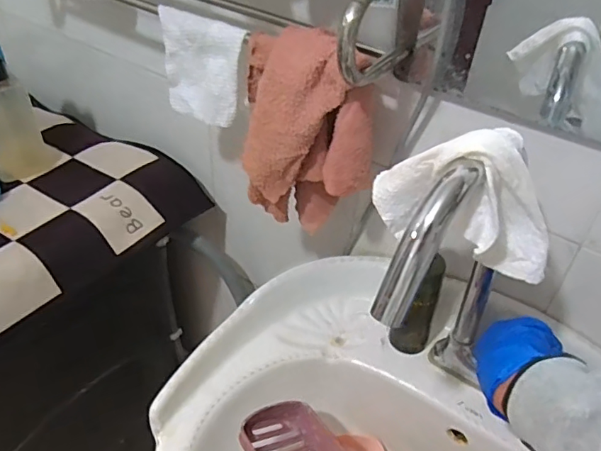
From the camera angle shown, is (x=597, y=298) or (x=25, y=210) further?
(x=25, y=210)

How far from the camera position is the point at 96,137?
2.716 ft

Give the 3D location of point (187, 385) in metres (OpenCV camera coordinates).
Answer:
(-0.124, 0.175, 0.563)

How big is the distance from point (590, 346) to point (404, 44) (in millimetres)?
370

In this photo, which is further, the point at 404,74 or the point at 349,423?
the point at 349,423

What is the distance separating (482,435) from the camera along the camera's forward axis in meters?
0.548

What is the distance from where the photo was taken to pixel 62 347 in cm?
84.7

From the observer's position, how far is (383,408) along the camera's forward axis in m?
0.620

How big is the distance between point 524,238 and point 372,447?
0.388m

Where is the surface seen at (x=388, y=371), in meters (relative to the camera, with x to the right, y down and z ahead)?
(0.102, 0.170, 0.599)

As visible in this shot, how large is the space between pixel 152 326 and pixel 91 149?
0.369 meters

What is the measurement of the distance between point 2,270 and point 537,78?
2.129ft

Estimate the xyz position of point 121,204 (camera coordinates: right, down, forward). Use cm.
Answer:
(-24.1, -2.8, 69.3)

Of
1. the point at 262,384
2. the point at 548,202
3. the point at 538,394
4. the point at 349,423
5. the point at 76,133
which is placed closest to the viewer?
the point at 538,394

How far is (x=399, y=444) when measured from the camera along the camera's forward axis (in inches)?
25.09

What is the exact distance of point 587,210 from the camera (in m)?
0.490

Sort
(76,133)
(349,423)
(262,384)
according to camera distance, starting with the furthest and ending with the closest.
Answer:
(76,133)
(349,423)
(262,384)

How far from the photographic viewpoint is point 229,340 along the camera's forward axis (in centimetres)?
59.5

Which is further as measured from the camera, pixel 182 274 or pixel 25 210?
pixel 182 274

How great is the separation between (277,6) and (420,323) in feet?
1.269

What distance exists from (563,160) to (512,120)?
6.0 centimetres

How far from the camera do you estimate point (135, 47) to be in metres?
0.769

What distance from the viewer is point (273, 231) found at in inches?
30.87
